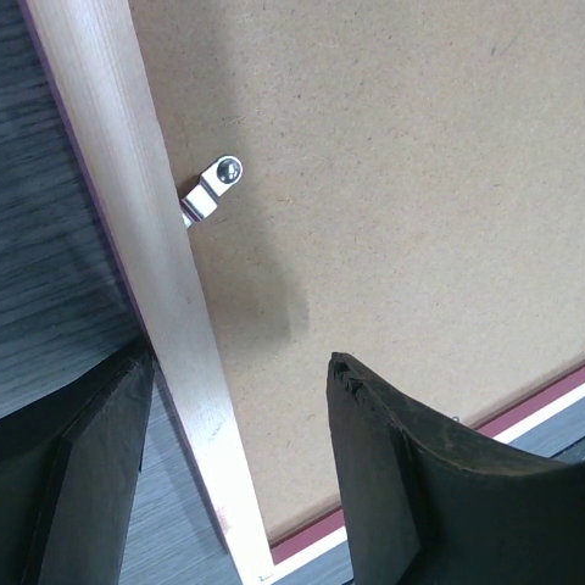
Query: Quick one: lateral offset from the jaws to the small metal clip at pixel (213, 190), in m? Answer in JSON. Positive means right.
Result: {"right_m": -0.005}
Query: How much more forward travel do the fingers need to be level with the small metal clip at pixel (213, 190), in m? Answer in JSON.
Result: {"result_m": 0.019}
